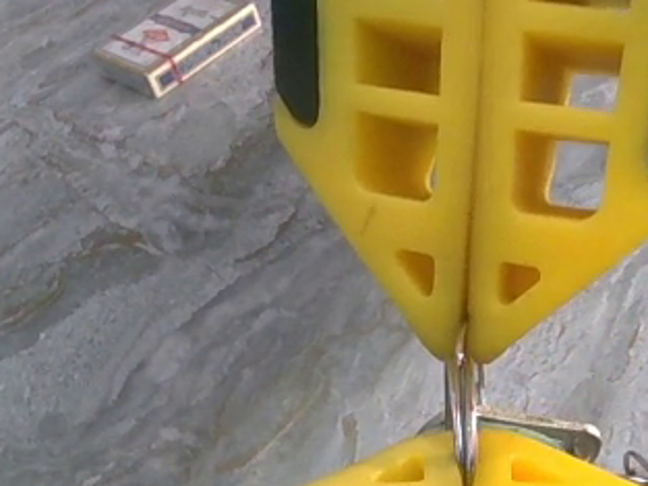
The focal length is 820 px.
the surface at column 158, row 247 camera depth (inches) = 16.0
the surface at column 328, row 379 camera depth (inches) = 12.9
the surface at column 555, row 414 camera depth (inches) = 11.5
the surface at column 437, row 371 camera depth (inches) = 12.5
